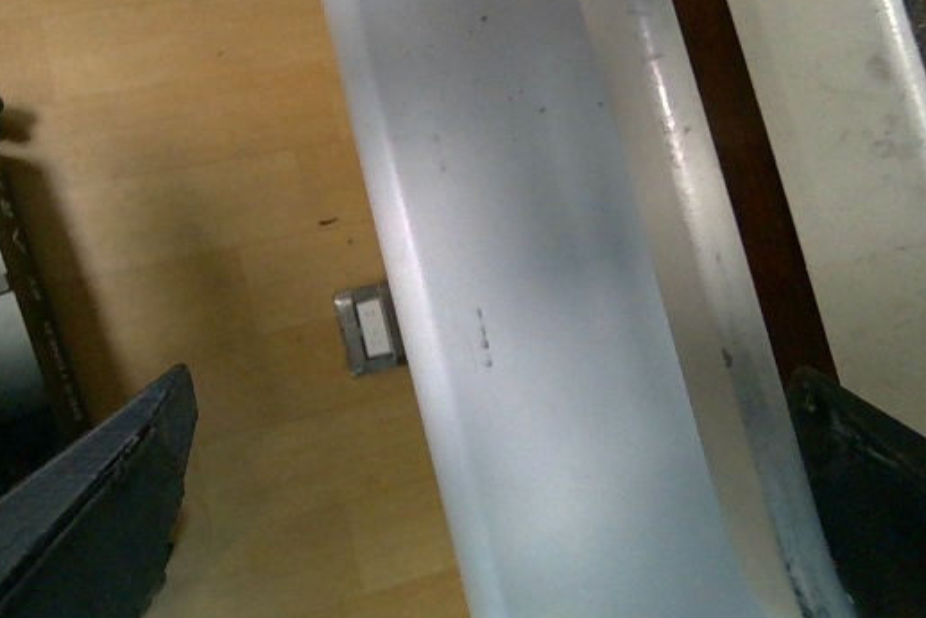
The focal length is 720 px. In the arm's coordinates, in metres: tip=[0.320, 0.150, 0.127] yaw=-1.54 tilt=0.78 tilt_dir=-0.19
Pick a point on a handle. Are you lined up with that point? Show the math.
Handle: pixel (649, 56)
Going straight down, the gripper lands at: (344, 389)
Offset right in the image: about 0.021 m
Offset up in the image: about 0.045 m
Image right, in the arm's axes = (cos(yaw), sin(yaw)) = (cos(-1.54), sin(-1.54)) = (0.031, -1.000)
Image up, in the arm's axes = (-sin(yaw), cos(yaw)) = (1.000, 0.031)
Move = offset right * image right + offset up * image up = 0.021 * (0.031, -1.000) + 0.045 * (1.000, 0.031) = (0.046, -0.020) m
Target = tip + move = (0.320, 0.150) + (0.046, -0.020) = (0.366, 0.130) m
Length of the move = sqrt(0.046^2 + (-0.020)^2) = 0.050 m
Lined up (within 0.02 m)? 0.050 >= 0.02, so no
